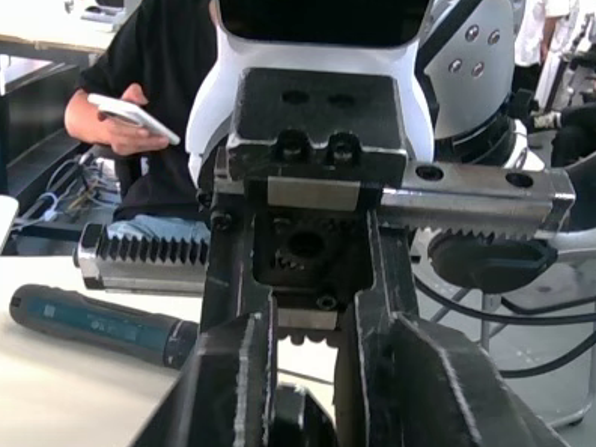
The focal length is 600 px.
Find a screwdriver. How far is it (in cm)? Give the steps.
Pixel: (161, 340)
Edge pixels: (97, 345), (108, 302)
Apparent size = sqrt((108 - 97)^2 + (345 - 302)^2) = 44 px
Real size ≈ 3.2 cm
Depth = focal length * real size / apparent size = 600 * 3.2 / 44 = 43.6 cm
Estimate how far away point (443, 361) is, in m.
0.074
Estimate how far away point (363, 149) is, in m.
0.114
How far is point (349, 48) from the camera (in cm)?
13.2
